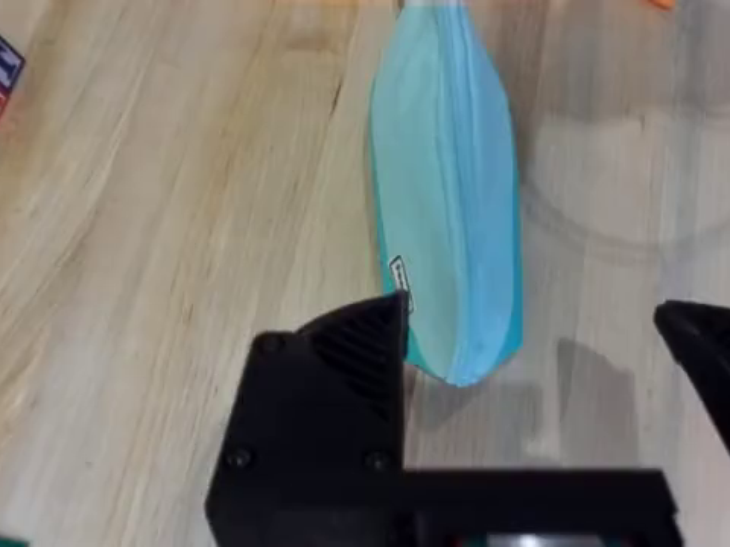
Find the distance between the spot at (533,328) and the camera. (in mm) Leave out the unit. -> 333
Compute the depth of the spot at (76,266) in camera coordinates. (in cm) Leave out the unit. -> 36.3
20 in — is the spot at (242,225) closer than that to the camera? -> yes
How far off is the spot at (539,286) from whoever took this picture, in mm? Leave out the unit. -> 342
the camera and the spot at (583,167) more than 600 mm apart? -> no
